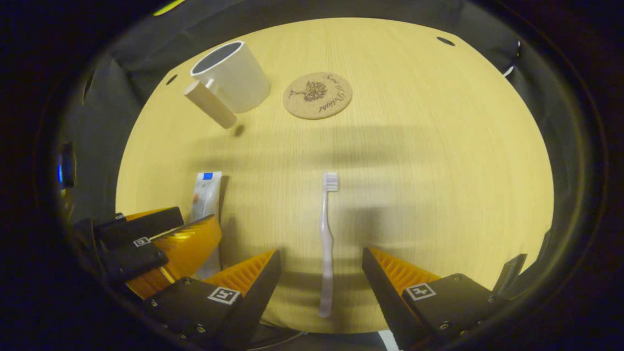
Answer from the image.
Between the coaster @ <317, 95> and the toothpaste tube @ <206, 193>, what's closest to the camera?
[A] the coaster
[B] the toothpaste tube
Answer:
[B] the toothpaste tube
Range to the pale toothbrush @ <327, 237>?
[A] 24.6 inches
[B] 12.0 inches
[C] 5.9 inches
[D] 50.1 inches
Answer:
[C] 5.9 inches
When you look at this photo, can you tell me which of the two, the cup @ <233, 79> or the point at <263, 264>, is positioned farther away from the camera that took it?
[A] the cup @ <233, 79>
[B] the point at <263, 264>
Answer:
[A] the cup @ <233, 79>
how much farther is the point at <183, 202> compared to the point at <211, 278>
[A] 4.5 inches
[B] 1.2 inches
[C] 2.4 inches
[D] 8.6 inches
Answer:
[A] 4.5 inches
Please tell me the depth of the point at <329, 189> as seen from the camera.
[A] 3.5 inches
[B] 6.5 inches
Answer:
[B] 6.5 inches
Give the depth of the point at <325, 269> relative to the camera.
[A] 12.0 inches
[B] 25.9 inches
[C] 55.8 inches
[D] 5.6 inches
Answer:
[D] 5.6 inches
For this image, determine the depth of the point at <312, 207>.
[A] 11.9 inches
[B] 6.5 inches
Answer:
[B] 6.5 inches
